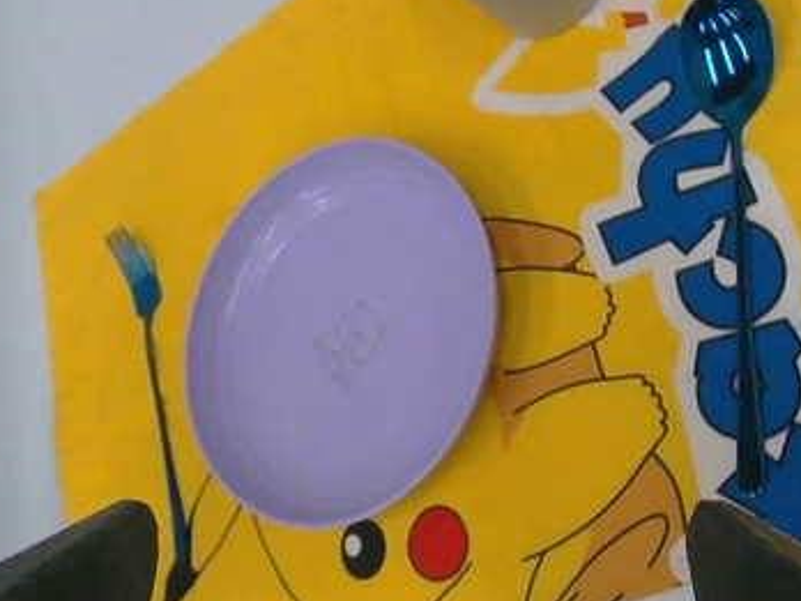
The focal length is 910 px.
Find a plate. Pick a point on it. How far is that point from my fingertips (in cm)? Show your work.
Where the fingertips would meet: pixel (419, 517), depth ≈ 14.9 cm
Plate: pixel (341, 330), depth ≈ 47.5 cm
Forward = object depth - fingertip depth = 47.5 - 14.9 = 32.6 cm
Right of the fingertips ≈ -4.9 cm
Down from the fingertips ≈ -5.4 cm
Distance = √(forward² + right² + down²) = √(32.6² + (-4.9)² + (-5.4)²) = 33.4 cm
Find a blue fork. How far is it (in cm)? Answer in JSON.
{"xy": [132, 259], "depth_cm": 58.0}
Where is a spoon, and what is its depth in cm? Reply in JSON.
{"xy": [726, 35], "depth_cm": 36.5}
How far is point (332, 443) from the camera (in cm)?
46.6
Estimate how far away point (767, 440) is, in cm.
35.5
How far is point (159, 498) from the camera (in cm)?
53.5
